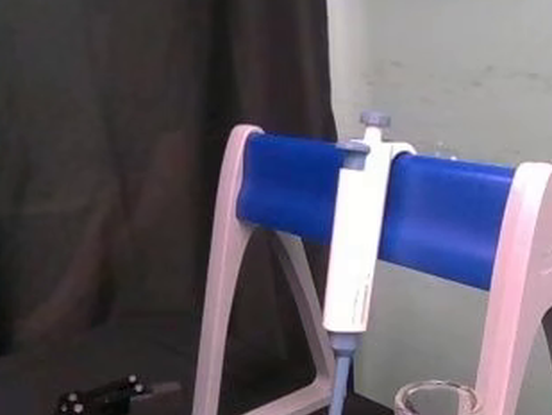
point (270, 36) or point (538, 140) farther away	point (270, 36)
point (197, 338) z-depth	33.5 inches
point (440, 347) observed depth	39.5 inches
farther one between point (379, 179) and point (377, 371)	point (377, 371)
